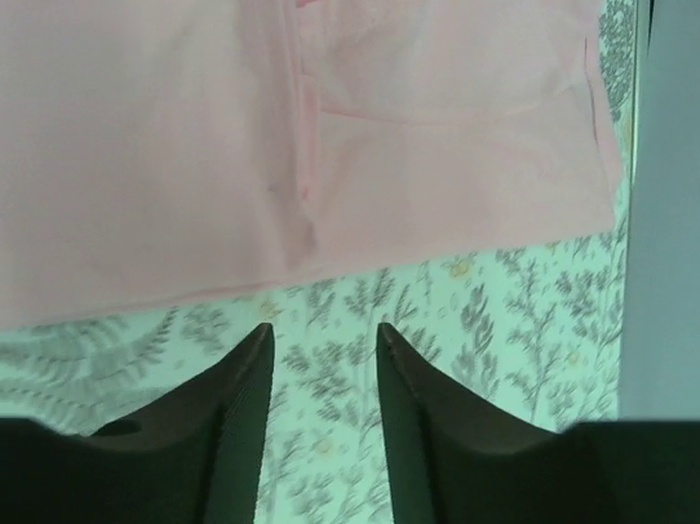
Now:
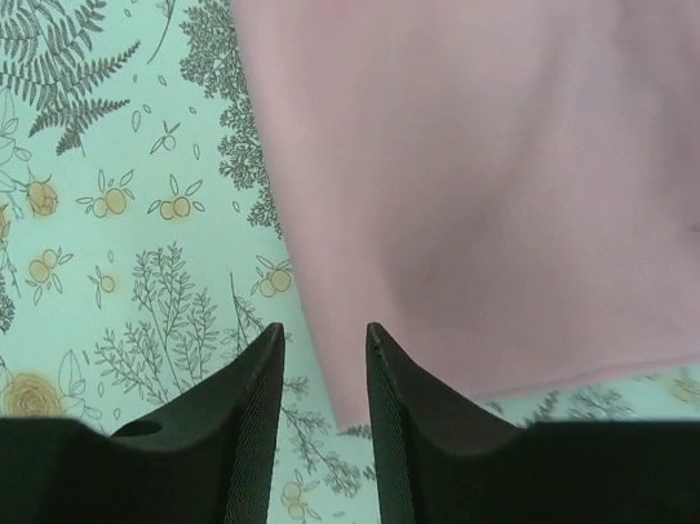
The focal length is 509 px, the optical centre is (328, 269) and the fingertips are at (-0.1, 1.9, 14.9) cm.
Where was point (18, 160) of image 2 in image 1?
out of view
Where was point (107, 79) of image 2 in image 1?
out of view
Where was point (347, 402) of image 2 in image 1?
out of view
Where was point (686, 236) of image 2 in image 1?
[264, 194]
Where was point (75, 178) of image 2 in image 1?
out of view
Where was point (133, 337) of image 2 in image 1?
out of view
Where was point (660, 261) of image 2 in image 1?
[250, 210]
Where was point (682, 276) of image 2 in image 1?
[264, 223]
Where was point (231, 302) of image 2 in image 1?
out of view
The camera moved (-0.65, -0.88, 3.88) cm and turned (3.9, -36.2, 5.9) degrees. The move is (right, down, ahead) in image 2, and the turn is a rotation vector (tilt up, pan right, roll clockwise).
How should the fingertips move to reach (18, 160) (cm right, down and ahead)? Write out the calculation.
In image 1: out of view, so can't triangulate
Estimated depth ≈ 26.4 cm
Right of the camera ≈ -16.3 cm
Down from the camera ≈ -5.7 cm
From the fingertips = (right, down, depth) − fingertips = (-16.3, -5.7, 26.4) − (-0.1, 1.9, 14.9) = (-16.2, -7.6, 11.5) cm
Is that point where the fingertips would close? no
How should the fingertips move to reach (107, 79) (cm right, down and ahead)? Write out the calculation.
In image 1: out of view, so can't triangulate
Estimated depth ≈ 24.8 cm
Right of the camera = (x − centre x) × depth ÷ focal length = (107 − 328) × 24.8 ÷ 509 = -10.8 cm
Down from the camera = (y − centre y) × depth ÷ focal length = (79 − 269) × 24.8 ÷ 509 = -9.3 cm
From the fingertips = (right, down, depth) − fingertips = (-10.8, -9.3, 24.8) − (-0.1, 1.9, 14.9) = (-10.7, -11.2, 9.9) cm
Is that point where the fingertips would close? no
